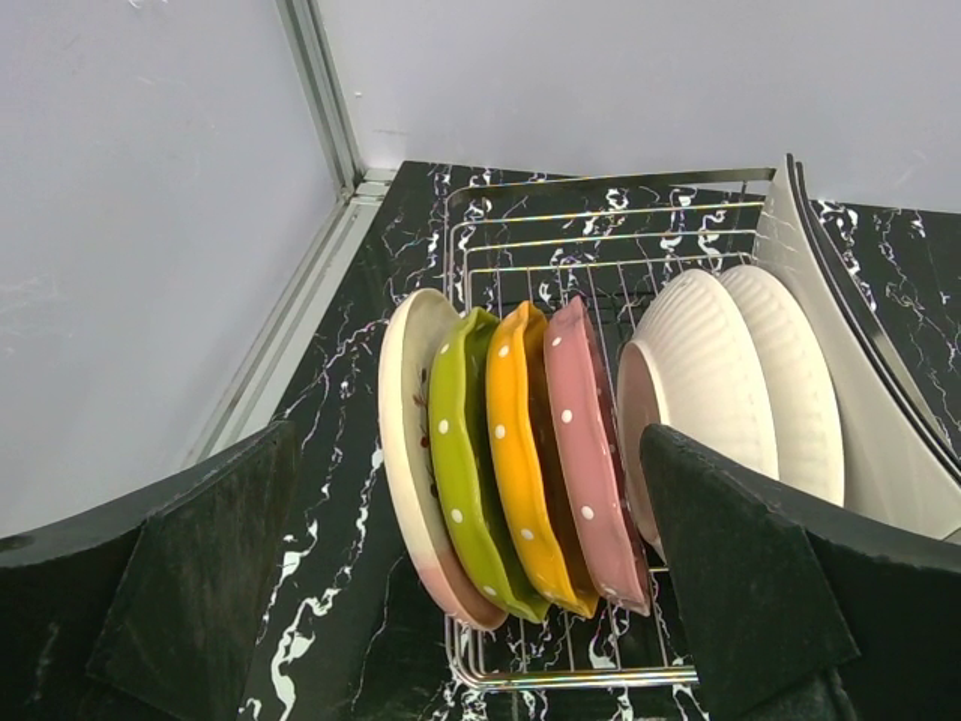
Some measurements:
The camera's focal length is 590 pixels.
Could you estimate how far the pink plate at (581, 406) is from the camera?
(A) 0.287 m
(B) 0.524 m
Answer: A
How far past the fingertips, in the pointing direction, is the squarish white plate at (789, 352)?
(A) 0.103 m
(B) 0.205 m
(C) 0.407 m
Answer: A
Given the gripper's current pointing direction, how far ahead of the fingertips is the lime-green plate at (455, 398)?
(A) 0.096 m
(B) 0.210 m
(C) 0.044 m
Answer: A
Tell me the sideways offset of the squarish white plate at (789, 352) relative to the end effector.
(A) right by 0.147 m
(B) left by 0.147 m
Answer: A
